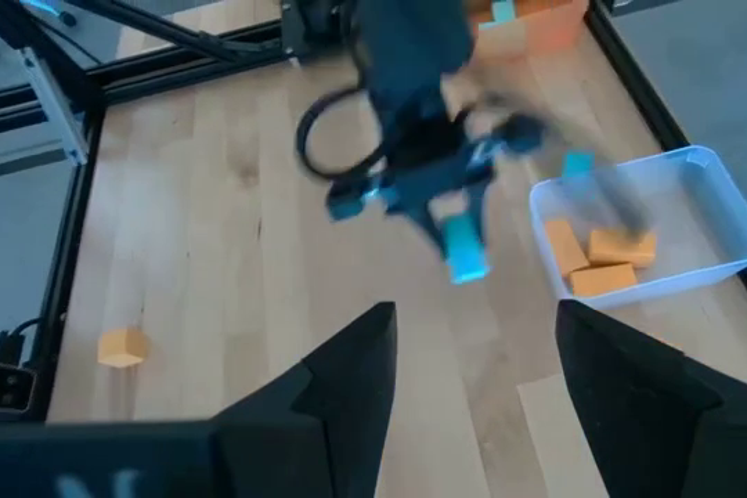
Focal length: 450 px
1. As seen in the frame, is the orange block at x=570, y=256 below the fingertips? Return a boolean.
false
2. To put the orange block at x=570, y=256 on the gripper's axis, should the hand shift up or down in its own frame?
down
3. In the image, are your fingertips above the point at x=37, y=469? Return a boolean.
true
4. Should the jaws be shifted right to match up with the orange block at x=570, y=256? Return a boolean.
true
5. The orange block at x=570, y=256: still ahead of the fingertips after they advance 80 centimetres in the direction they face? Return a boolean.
false
